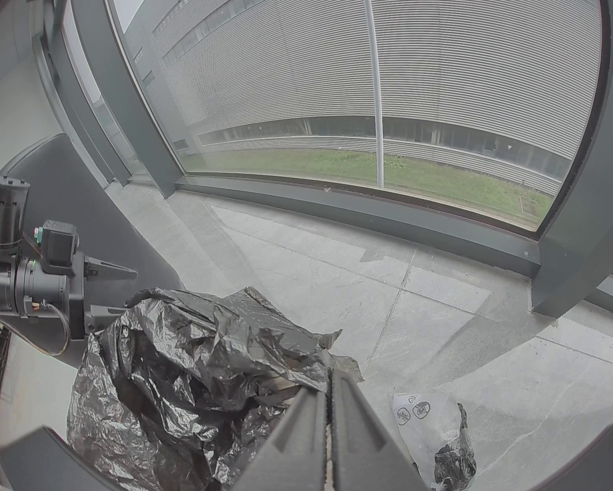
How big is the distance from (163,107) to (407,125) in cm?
96.9

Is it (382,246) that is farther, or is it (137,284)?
(382,246)

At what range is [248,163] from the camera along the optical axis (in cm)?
70.0

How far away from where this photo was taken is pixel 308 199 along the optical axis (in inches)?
21.66

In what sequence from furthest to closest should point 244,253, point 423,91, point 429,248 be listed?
point 244,253 → point 429,248 → point 423,91

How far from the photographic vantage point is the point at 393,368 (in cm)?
26.9

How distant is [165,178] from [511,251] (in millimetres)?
1363

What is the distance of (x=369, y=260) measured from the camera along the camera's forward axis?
1.387 feet

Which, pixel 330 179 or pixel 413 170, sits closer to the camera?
pixel 413 170

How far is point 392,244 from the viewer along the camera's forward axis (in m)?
0.435

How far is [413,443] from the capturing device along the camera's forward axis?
6.42 inches

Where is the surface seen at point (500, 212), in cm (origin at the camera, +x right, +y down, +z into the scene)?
(40.8, -7.9, 32.9)

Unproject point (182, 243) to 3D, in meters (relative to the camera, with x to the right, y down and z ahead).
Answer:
(-0.423, -0.012, 0.656)

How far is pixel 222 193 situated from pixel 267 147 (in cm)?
29.0

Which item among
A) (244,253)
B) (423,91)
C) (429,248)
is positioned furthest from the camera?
(244,253)

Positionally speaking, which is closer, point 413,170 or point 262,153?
point 413,170

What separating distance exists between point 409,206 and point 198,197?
2.812 feet

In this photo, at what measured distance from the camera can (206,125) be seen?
0.670 m

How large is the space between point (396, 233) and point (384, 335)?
9.08 inches

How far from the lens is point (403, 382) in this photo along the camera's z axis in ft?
0.823

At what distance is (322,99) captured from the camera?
40.8cm

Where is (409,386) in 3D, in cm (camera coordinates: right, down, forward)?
(15.2, 20.8, 24.4)

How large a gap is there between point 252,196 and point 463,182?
1.943 feet
